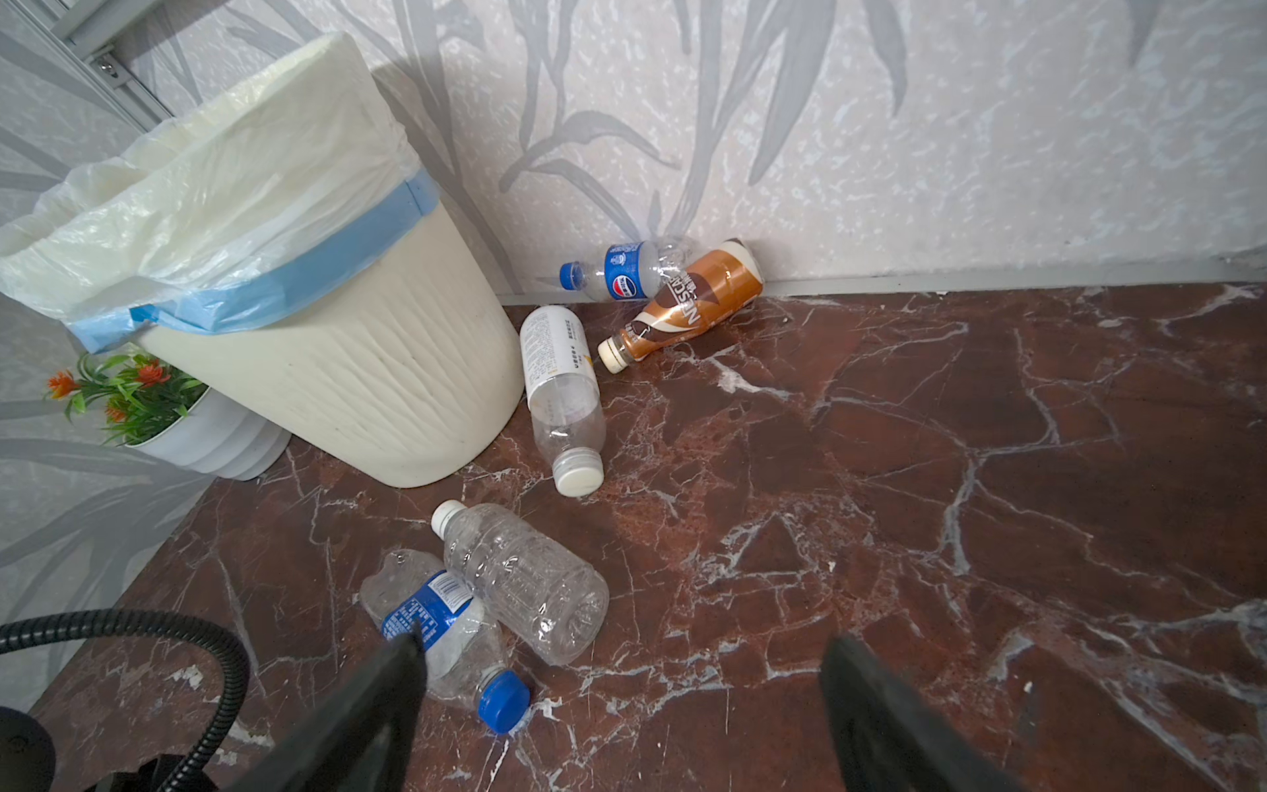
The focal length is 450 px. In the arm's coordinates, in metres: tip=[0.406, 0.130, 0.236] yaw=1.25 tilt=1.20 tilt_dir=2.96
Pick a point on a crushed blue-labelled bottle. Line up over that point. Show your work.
Crushed blue-labelled bottle: pixel (439, 624)
Where the gripper would land: (747, 750)
Offset right in the picture ≈ -0.205 m
Offset up in the picture ≈ 0.074 m
Picture right, in the arm's axes = (cos(yaw), sin(yaw)) = (cos(1.25), sin(1.25)) = (0.315, 0.949)
Picture up, in the arm's axes = (-sin(yaw), cos(yaw)) = (-0.949, 0.315)
Move = offset right × picture right + offset up × picture up = -0.205 × (0.315, 0.949) + 0.074 × (-0.949, 0.315) = (-0.135, -0.171) m
Goal = tip + move = (0.406, 0.130) + (-0.135, -0.171) = (0.271, -0.041) m
Length of the move = √((-0.135)² + (-0.171)²) = 0.218 m
Lined up to begin with (within 0.02 m)? 0.218 ≥ 0.02, so no
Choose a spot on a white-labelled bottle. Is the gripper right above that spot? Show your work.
White-labelled bottle: pixel (558, 370)
Where the gripper would land: (747, 750)
Offset right in the picture ≈ -0.107 m
Offset up in the picture ≈ 0.252 m
Picture right, in the arm's axes = (cos(yaw), sin(yaw)) = (cos(1.25), sin(1.25)) = (0.315, 0.949)
Picture up, in the arm's axes = (-sin(yaw), cos(yaw)) = (-0.949, 0.315)
Move = offset right × picture right + offset up × picture up = -0.107 × (0.315, 0.949) + 0.252 × (-0.949, 0.315) = (-0.273, -0.022) m
Goal = tip + move = (0.406, 0.130) + (-0.273, -0.022) = (0.133, 0.108) m
Length of the move = √((-0.273)² + (-0.022)²) = 0.274 m
Lined up (within 0.02 m)? 0.274 ≥ 0.02, so no
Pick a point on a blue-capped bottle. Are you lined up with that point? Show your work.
Blue-capped bottle: pixel (631, 274)
Where the gripper would land: (747, 750)
Offset right in the picture ≈ -0.041 m
Offset up in the picture ≈ 0.377 m
Picture right, in the arm's axes = (cos(yaw), sin(yaw)) = (cos(1.25), sin(1.25)) = (0.315, 0.949)
Picture up, in the arm's axes = (-sin(yaw), cos(yaw)) = (-0.949, 0.315)
Move = offset right × picture right + offset up × picture up = -0.041 × (0.315, 0.949) + 0.377 × (-0.949, 0.315) = (-0.371, 0.080) m
Goal = tip + move = (0.406, 0.130) + (-0.371, 0.080) = (0.035, 0.210) m
Length of the move = √((-0.371)² + 0.080²) = 0.380 m
Lined up (within 0.02 m)? 0.380 ≥ 0.02, so no
